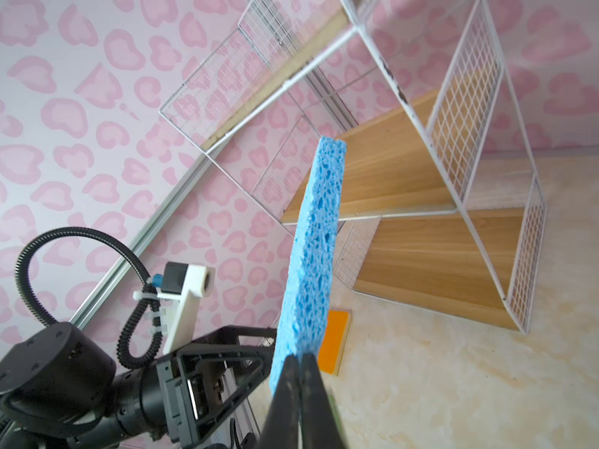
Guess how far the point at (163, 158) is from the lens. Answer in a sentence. The photo places the point at (163, 158) at a depth of 58 centimeters.
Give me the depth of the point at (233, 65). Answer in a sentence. From the lens, the point at (233, 65) is about 61 centimeters away.
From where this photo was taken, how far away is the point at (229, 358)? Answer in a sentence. The point at (229, 358) lies at roughly 21 centimeters from the camera.
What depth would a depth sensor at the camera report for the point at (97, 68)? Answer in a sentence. The z-distance from the camera to the point at (97, 68) is 51 centimeters.
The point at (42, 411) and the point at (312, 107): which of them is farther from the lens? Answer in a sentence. In terms of distance to the camera, between the point at (42, 411) and the point at (312, 107) the larger belongs to the point at (312, 107).
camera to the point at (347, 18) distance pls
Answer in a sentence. Seen from the camera, the point at (347, 18) lies at a depth of 15 centimeters.
